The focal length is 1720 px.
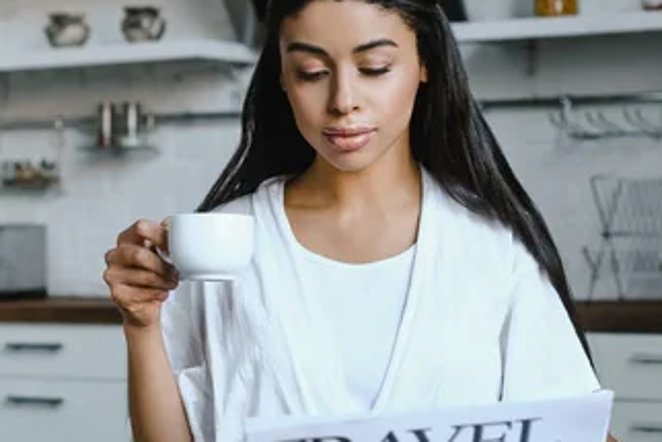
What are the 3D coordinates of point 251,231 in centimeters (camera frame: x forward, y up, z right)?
(156, -1, -7)

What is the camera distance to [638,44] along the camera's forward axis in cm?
413

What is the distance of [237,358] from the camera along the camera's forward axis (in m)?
1.87

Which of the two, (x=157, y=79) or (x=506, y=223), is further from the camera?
(x=157, y=79)

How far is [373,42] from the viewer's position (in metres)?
1.84

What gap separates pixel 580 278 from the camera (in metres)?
4.23

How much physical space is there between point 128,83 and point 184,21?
25cm

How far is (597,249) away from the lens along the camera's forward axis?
13.8ft

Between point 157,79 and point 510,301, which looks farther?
point 157,79

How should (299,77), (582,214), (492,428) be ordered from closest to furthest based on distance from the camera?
(492,428), (299,77), (582,214)

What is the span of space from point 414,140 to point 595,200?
2.24m

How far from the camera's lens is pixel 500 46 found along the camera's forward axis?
4.29 m

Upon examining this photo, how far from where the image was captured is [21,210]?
4.97 metres

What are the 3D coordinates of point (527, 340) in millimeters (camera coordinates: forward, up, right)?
(1869, -130, 214)

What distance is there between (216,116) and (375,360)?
2837 mm

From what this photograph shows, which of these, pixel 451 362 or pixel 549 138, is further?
pixel 549 138

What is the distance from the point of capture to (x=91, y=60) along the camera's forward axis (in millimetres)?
4522

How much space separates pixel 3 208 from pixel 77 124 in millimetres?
359

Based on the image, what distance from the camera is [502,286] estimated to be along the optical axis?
191 centimetres

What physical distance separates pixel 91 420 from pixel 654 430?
1400mm

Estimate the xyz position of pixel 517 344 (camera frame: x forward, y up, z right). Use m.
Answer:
(1.87, -0.13, 0.20)

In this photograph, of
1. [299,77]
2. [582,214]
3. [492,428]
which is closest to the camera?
[492,428]

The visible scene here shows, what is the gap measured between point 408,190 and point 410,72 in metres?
0.16
